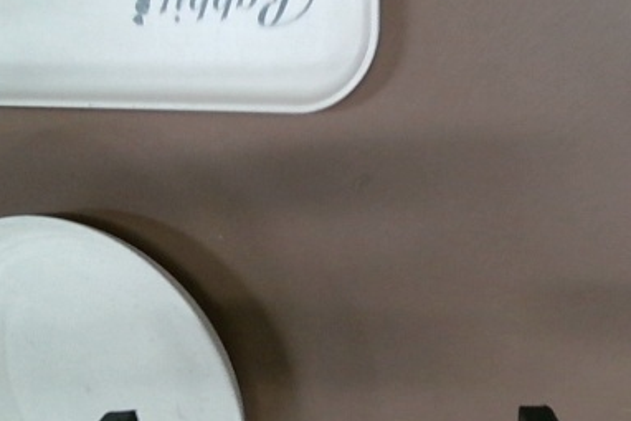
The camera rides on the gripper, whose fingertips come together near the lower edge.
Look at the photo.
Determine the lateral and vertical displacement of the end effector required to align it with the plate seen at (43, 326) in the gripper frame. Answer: Aligning the claw with the plate seen at (43, 326) in the gripper's frame takes 6.2 inches to the left and 1.2 inches down.
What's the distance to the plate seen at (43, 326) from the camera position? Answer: Looking through the camera, the plate seen at (43, 326) is about 12.9 inches away.
